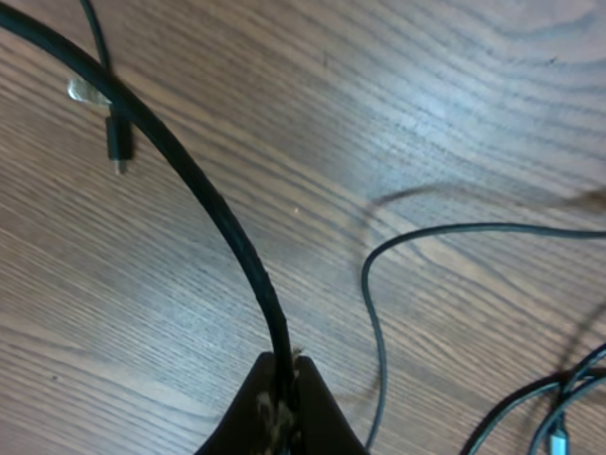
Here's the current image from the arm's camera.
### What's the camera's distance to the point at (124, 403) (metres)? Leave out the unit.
0.257

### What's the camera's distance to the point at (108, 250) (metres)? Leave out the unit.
0.226

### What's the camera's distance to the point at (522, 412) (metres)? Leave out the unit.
0.253

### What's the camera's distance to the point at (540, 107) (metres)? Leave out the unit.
0.200

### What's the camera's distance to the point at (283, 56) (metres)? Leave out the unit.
0.195

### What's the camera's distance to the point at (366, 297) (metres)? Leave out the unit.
0.231

